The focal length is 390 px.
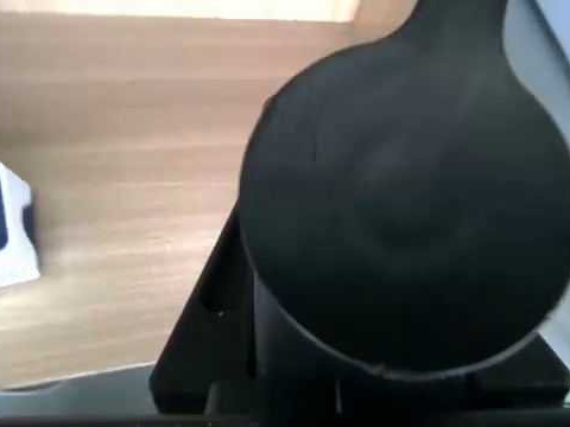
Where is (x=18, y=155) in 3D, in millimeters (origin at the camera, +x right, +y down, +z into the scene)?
(-354, -77, 520)

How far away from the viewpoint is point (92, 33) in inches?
24.69

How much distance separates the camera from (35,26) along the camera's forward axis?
1.979ft

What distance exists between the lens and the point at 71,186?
0.510m

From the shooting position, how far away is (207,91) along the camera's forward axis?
60.9 cm

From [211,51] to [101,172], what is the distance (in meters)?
0.286

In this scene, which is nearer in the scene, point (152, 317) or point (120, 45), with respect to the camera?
point (152, 317)

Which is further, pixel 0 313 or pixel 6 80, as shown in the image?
pixel 6 80

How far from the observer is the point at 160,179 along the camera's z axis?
20.54 inches

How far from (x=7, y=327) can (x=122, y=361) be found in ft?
0.428

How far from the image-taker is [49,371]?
41.9 centimetres

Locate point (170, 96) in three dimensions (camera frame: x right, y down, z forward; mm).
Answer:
(-175, -180, 596)

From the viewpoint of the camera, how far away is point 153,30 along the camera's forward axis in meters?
0.654

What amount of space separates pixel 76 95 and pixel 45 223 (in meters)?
0.208

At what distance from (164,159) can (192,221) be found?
0.104 m

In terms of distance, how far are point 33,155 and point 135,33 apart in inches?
10.59

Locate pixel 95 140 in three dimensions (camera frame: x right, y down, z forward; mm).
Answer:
(-264, -102, 545)

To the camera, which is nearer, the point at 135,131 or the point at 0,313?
the point at 0,313

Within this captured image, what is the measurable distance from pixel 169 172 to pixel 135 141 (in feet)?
0.231

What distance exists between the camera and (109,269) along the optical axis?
467mm

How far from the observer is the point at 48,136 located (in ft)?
1.767
